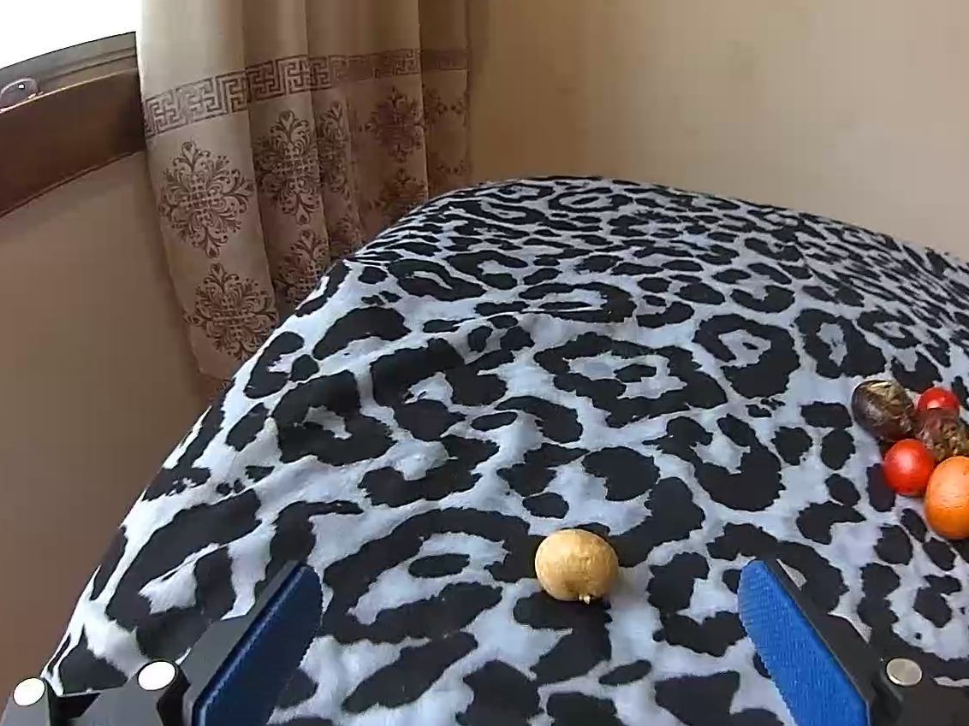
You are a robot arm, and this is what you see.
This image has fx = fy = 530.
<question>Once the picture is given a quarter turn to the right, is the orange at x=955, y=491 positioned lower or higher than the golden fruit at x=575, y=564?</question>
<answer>Lower.</answer>
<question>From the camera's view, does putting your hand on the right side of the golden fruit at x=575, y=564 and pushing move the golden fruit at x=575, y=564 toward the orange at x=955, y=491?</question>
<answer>No.</answer>
